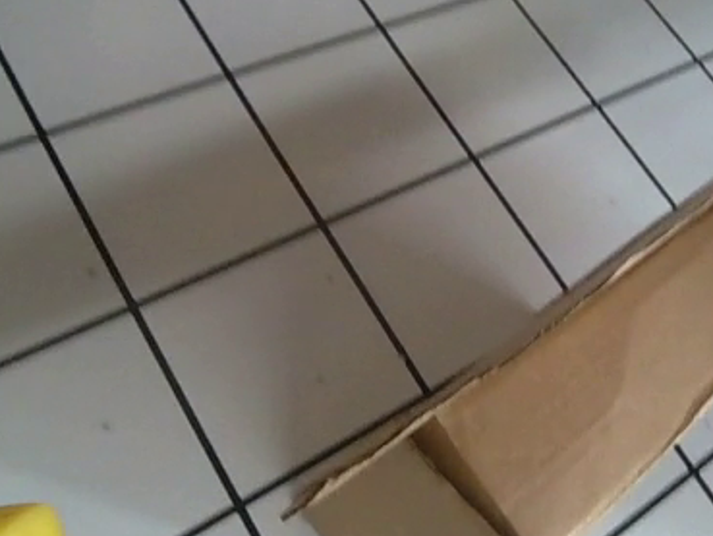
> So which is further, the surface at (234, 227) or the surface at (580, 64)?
the surface at (580, 64)
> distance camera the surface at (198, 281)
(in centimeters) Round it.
36 cm
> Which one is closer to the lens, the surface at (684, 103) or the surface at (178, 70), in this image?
the surface at (178, 70)
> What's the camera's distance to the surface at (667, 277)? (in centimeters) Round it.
22 cm
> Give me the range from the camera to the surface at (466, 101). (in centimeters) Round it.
44 cm
